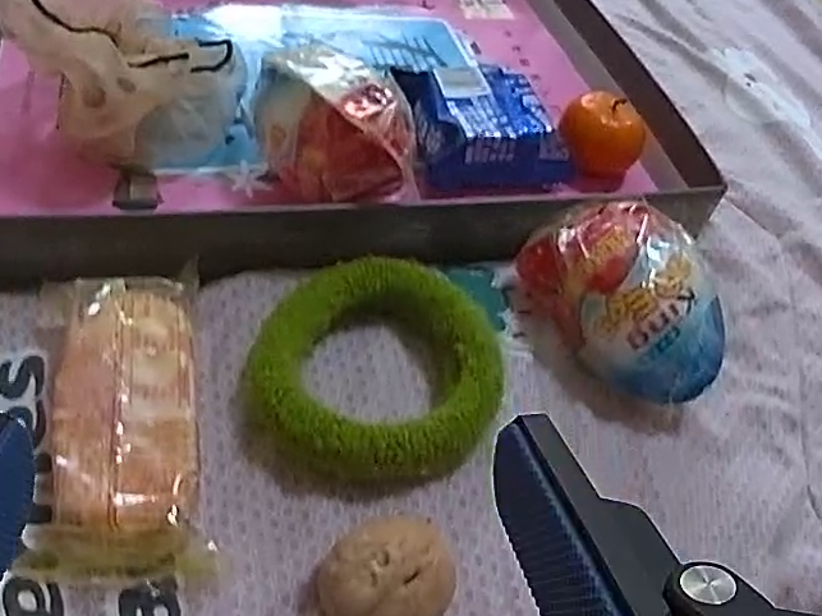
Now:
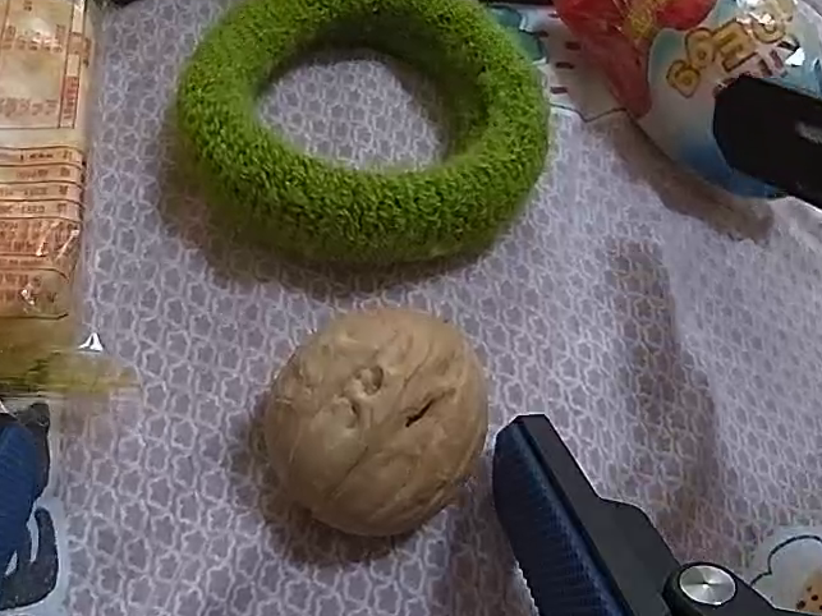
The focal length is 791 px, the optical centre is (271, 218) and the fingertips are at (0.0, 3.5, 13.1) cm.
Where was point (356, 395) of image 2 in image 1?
[373, 568]
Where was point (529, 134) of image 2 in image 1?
[488, 388]
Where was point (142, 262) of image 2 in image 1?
[232, 482]
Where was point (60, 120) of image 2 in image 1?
[179, 400]
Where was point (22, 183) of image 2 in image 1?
[158, 444]
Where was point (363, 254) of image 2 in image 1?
[377, 475]
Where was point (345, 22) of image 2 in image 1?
[362, 303]
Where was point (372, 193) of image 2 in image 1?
[382, 440]
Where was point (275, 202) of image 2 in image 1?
[320, 447]
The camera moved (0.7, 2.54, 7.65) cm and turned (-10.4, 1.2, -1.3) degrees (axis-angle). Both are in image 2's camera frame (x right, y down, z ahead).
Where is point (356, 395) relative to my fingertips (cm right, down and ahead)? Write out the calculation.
Match in image 1: (373, 568)
Lens distortion: too large to triangulate
Depth by eye ~ 10.5 cm
Right of the camera = (x - centre x) * depth / focal length = (356 - 271) * 10.5 / 791 = 1.1 cm
Down from the camera = (y - centre y) * depth / focal length = (395 - 218) * 10.5 / 791 = 2.3 cm
From the fingertips = (right, down, depth) - fingertips = (1.1, 2.3, 10.5) - (0.0, 3.5, 13.1) = (1.1, -1.2, -2.6) cm
Would the fingertips close on that exact spot? maybe
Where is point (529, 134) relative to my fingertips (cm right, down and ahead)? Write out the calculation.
Match in image 1: (488, 388)
Lens distortion: too large to triangulate
Depth by eye ~ 14.4 cm
Right of the camera ~ 4.9 cm
Down from the camera ~ -1.6 cm
From the fingertips = (right, down, depth) - fingertips = (4.9, -1.6, 14.4) - (0.0, 3.5, 13.1) = (4.9, -5.1, 1.3) cm
Would the fingertips close on that exact spot? no
